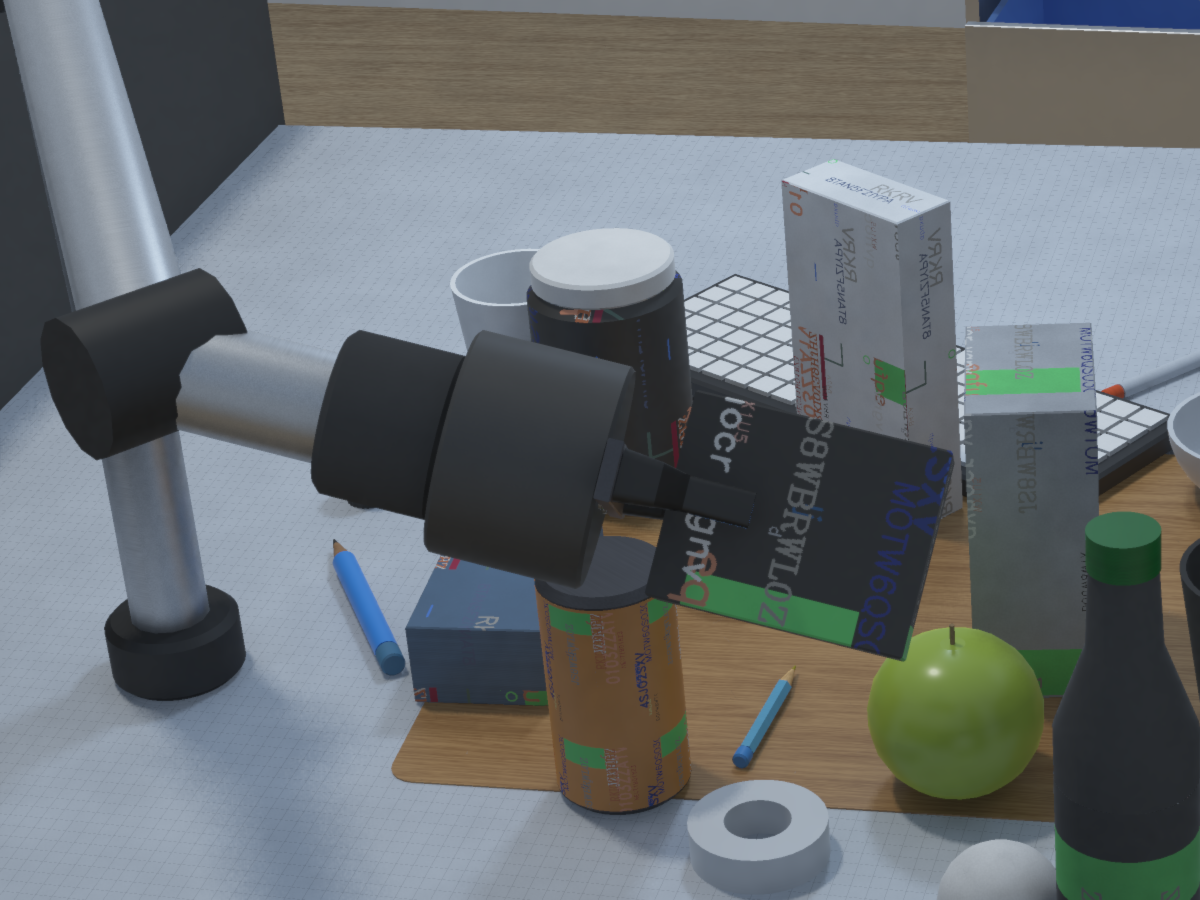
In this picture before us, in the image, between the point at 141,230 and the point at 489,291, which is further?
the point at 489,291

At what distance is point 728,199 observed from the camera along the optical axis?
84.57 inches

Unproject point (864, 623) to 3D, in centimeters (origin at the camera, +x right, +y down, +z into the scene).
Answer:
(9.3, 6.1, 108.7)

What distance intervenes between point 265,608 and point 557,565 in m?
0.629

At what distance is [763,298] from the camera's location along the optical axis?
195.6 cm

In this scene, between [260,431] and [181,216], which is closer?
[260,431]

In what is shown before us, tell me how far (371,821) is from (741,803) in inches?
7.29

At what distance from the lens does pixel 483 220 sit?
2.154m

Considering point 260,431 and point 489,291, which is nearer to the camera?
point 260,431

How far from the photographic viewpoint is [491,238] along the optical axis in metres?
2.125

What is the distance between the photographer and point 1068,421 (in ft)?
4.832

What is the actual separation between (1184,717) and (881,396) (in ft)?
1.512

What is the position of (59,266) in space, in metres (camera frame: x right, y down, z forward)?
(-0.354, -0.120, 2.019)

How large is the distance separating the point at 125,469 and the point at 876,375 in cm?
41.0

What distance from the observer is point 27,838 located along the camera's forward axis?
1519 millimetres

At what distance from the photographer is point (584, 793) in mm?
1485

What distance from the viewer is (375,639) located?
1.636 m
